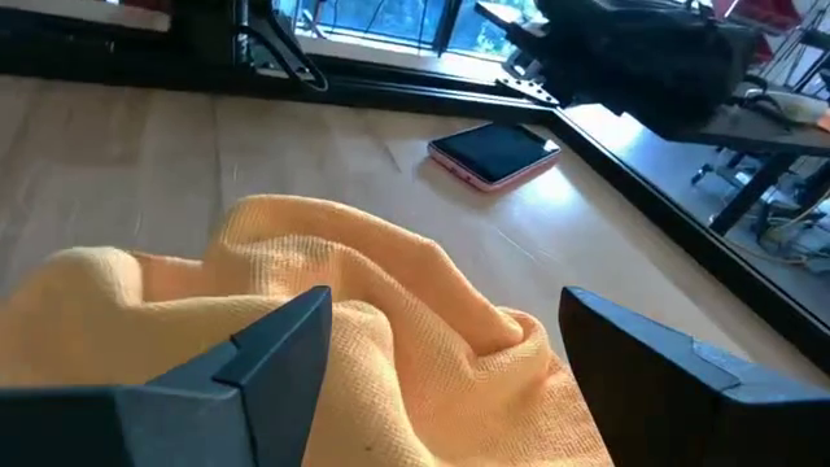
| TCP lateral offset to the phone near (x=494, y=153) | 0.059 m right |
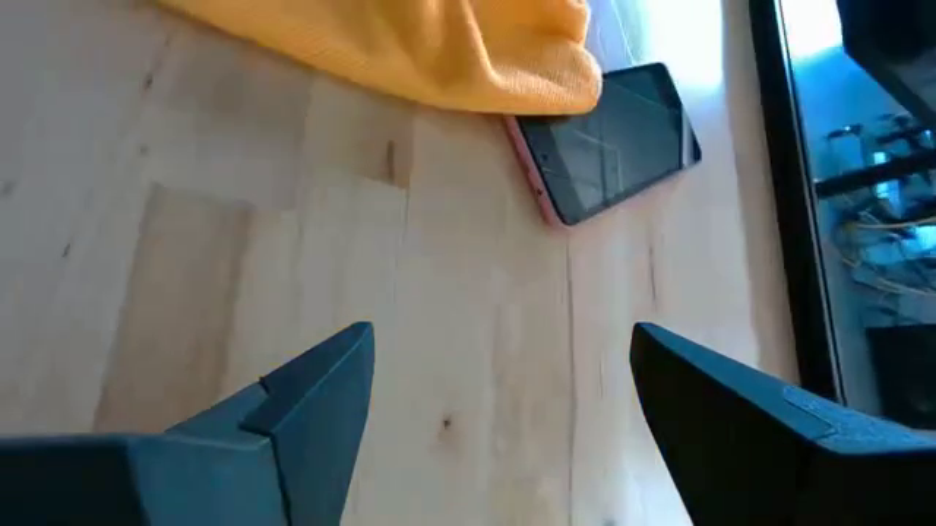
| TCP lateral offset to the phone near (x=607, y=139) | 0.065 m right |
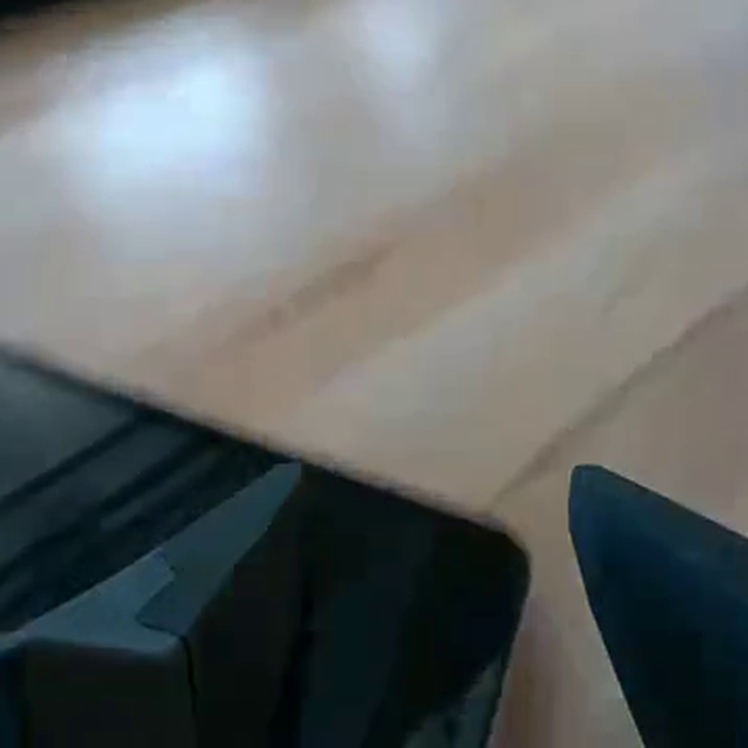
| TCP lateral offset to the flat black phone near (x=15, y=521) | 0.076 m left |
